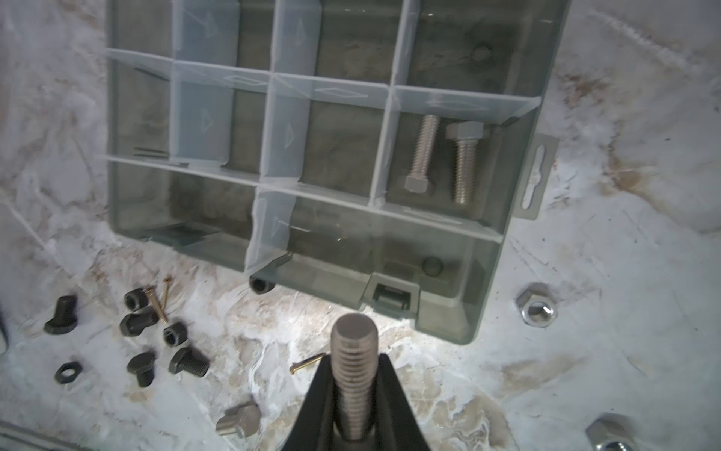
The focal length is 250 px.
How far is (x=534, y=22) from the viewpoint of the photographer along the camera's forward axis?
0.156 m

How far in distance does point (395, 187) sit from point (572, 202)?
11.8 centimetres

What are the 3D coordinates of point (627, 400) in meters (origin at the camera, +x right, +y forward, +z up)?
(0.191, 0.177, -0.116)

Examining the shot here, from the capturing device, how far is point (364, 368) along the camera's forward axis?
8.1cm

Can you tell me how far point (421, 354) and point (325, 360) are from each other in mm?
151

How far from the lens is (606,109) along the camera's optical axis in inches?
6.22

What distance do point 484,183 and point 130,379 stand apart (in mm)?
446

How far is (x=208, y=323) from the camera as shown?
0.879 ft

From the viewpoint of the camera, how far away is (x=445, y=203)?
18.6 centimetres

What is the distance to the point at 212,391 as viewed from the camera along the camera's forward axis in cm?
28.0

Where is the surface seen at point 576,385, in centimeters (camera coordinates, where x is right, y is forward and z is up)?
(16.2, 18.4, -11.0)

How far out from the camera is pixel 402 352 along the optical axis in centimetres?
21.6

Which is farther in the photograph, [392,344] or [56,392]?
[56,392]

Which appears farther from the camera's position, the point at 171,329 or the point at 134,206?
the point at 171,329

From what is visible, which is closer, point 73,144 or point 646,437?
point 646,437

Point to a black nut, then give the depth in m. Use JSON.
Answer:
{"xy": [68, 371], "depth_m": 0.334}

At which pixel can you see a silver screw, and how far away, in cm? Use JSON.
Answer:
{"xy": [354, 339], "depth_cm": 8.0}

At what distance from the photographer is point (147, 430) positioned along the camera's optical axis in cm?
32.0

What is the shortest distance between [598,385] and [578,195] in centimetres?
12.9
